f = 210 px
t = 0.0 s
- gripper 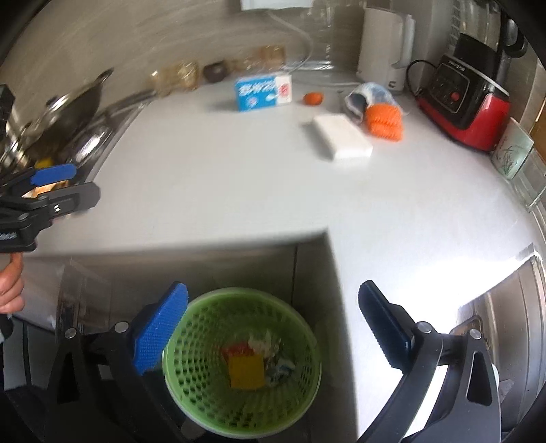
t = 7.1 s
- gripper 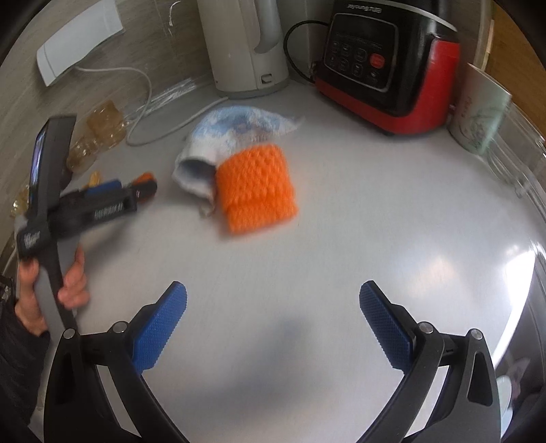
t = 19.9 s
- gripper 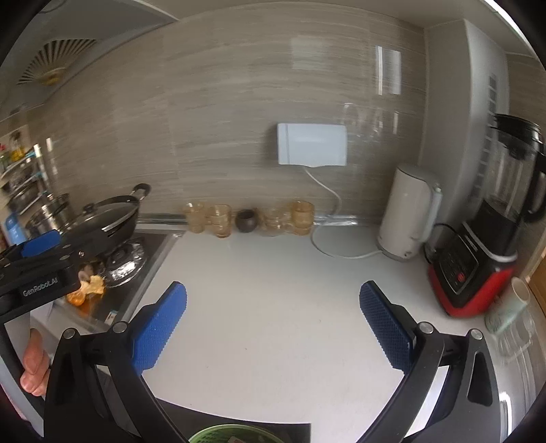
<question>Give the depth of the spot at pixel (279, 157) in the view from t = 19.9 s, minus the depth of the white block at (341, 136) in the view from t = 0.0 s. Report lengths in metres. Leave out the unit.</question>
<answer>0.267</answer>
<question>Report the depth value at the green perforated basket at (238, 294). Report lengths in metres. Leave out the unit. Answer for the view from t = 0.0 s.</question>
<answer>0.341</answer>
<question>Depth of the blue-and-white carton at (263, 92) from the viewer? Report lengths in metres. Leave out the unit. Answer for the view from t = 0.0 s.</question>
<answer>0.349</answer>
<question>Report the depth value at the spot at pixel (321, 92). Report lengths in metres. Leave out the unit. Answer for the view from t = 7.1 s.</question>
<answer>0.314</answer>
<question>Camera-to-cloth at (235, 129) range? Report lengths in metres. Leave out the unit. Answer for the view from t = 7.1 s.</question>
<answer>0.222</answer>
